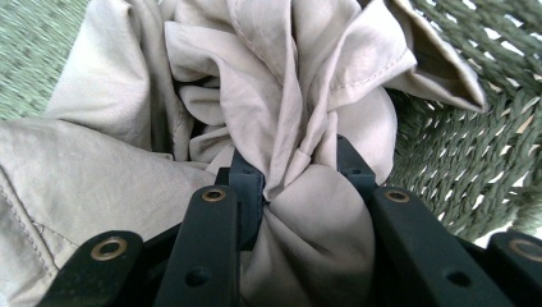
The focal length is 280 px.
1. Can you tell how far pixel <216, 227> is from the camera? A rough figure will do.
Looks like 0.06 m.
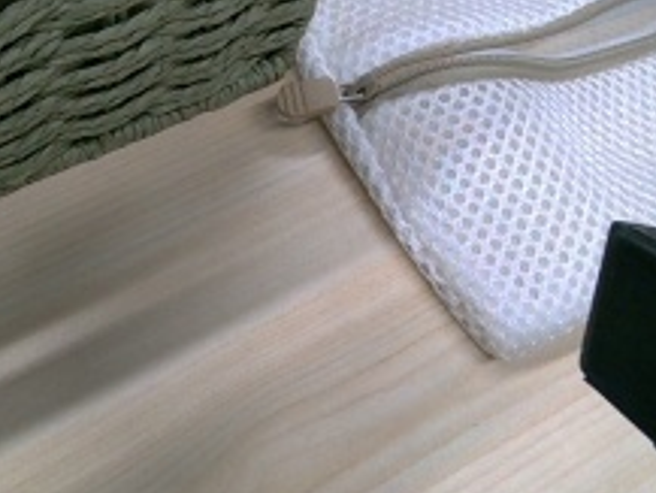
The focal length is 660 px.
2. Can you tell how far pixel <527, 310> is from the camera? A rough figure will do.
Looks like 0.18 m.
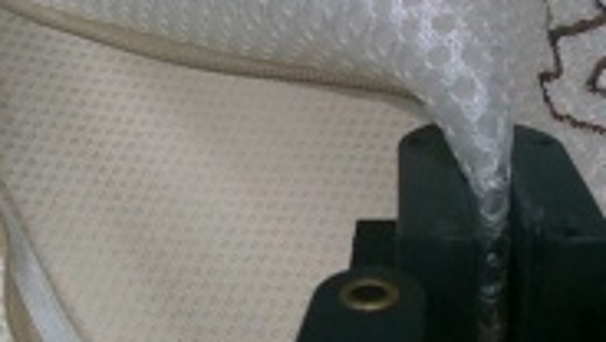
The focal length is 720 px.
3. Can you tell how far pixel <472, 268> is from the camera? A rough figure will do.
Looks like 0.08 m.
